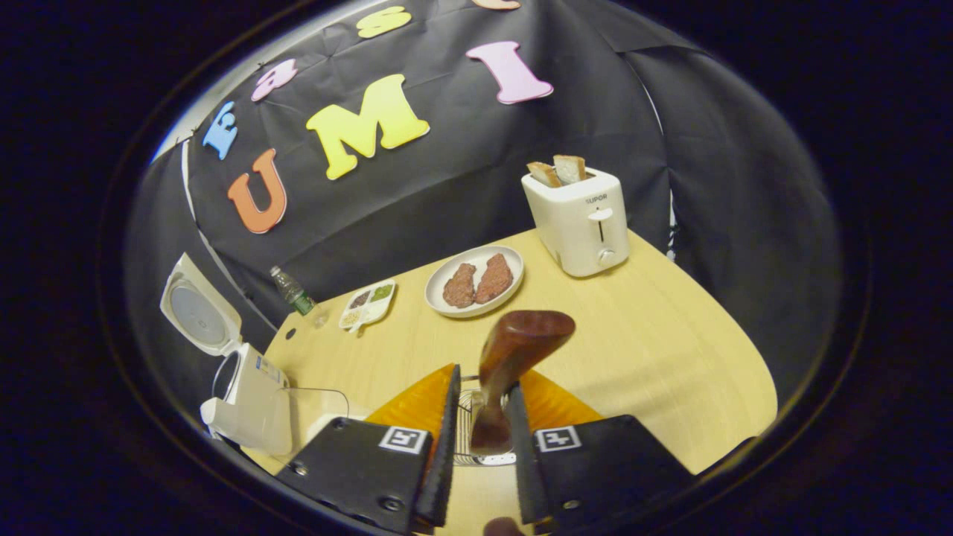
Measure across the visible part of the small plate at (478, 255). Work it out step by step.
Real size ≈ 20.5 cm
Opposite edges: (426, 301), (523, 263)
Size in pixels = √((523 − 426)² + (301 − 263)²) = 104 px
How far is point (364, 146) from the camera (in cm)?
54.1
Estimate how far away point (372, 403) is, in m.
0.29
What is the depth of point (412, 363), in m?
0.35
